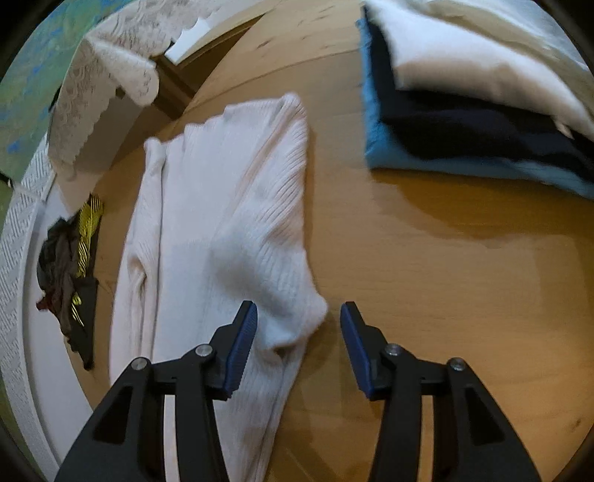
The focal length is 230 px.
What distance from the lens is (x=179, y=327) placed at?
0.16 m

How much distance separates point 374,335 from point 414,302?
0.128ft

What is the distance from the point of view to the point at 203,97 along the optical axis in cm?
31.2

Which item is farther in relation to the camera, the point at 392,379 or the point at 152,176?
the point at 152,176

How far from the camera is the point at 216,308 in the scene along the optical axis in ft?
0.48

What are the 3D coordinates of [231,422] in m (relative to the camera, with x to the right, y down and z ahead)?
(-0.042, 0.112, 0.111)

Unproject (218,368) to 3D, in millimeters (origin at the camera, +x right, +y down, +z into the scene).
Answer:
(-28, 42, 69)

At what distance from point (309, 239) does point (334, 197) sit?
0.109 ft

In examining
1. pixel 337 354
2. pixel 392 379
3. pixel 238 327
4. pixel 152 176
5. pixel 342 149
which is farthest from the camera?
pixel 152 176

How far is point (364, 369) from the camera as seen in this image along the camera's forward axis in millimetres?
70

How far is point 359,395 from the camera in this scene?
0.338ft

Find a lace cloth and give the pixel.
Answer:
(107,74)

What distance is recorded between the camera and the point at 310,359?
12.2 cm

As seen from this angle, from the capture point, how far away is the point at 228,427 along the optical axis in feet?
0.36

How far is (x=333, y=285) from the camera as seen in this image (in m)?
0.13

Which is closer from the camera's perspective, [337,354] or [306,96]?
[337,354]

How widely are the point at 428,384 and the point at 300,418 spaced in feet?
0.28

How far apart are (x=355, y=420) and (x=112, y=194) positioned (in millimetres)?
583
